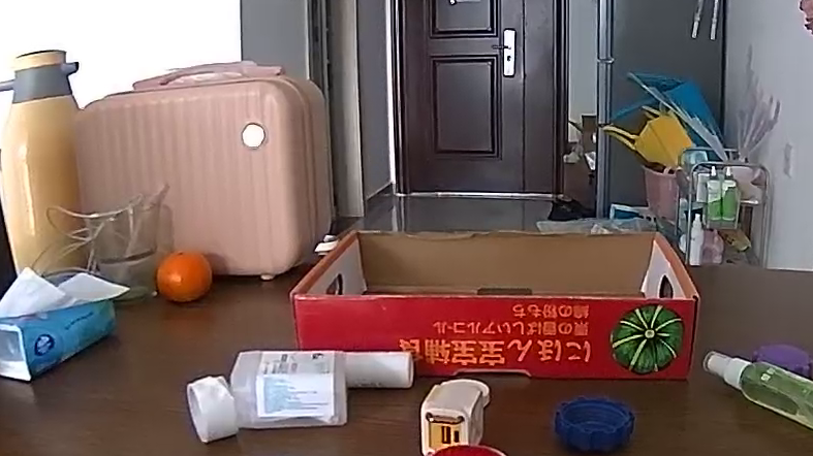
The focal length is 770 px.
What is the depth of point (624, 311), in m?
0.60
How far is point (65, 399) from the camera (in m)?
0.59
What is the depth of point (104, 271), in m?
0.81
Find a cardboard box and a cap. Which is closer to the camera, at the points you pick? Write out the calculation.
Cardboard box: at (543, 304), depth ≈ 60.3 cm
Cap: at (590, 421), depth ≈ 53.9 cm
Compare the depths: 53.9 < 60.3
Answer: cap
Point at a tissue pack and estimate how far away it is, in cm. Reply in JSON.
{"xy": [10, 347], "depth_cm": 61.0}
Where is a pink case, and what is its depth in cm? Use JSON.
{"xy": [251, 207], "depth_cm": 85.4}
